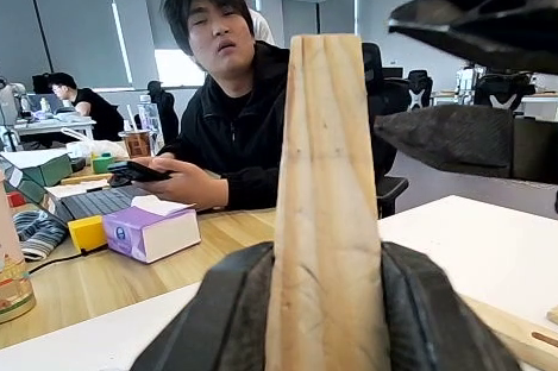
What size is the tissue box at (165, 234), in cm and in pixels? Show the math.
Physical size ~ 14.6 cm
Edge pixels: (106, 234), (199, 234)
Size in the image = 199 - 106 = 93 px
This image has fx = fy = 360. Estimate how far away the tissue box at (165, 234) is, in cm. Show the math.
Distance from the camera = focal length * physical size / size in the image = 360 * 14.6 / 93 = 56.5 cm
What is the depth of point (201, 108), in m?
0.925
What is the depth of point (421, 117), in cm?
14.3
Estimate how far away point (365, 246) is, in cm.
8.9
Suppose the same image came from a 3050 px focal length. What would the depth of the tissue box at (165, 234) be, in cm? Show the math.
Distance from the camera = focal length * physical size / size in the image = 3050 * 14.6 / 93 = 478.8 cm
